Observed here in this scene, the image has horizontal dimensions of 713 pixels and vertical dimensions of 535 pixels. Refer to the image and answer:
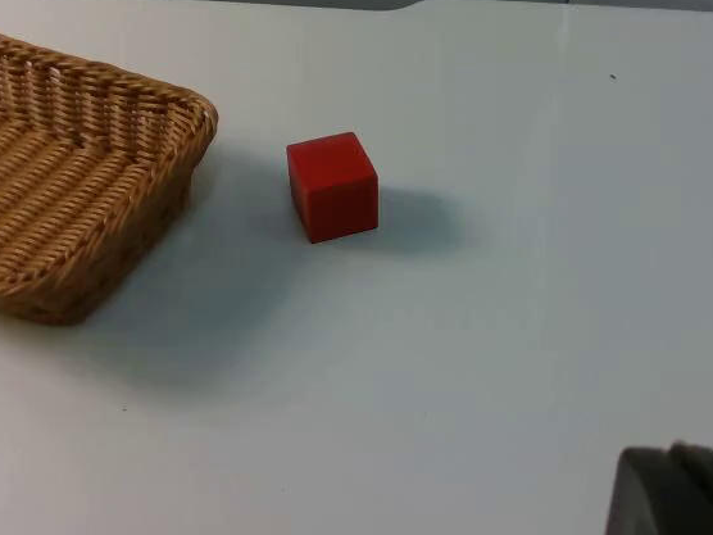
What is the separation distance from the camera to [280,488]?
41.3 cm

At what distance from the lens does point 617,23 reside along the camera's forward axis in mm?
722

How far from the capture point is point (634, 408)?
0.441m

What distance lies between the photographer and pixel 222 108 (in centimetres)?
64.6

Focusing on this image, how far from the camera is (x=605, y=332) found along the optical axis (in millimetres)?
479

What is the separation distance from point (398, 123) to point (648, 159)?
193 mm

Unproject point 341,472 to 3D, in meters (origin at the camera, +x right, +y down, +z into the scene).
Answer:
(-0.008, 0.111, 0.418)

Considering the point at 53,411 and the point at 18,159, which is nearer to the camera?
the point at 53,411

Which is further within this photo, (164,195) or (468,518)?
(164,195)

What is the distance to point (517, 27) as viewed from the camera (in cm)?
72.0

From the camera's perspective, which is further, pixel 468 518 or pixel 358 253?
pixel 358 253

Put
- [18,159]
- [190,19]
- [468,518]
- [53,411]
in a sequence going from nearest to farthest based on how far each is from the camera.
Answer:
[468,518] → [53,411] → [18,159] → [190,19]

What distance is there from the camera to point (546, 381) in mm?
455

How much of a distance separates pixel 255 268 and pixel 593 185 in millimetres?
253

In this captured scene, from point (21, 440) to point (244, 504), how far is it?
0.438ft

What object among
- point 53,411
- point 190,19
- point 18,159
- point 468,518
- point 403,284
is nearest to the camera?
point 468,518

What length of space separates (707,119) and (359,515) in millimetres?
430

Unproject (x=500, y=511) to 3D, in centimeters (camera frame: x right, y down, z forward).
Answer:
(7.4, 12.6, 40.0)

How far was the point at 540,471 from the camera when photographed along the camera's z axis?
415 mm

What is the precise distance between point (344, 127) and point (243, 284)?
0.585ft

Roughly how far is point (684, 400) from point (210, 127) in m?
0.338

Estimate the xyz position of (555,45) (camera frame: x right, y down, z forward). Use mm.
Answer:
(177, -196, 699)

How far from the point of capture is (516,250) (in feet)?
1.737
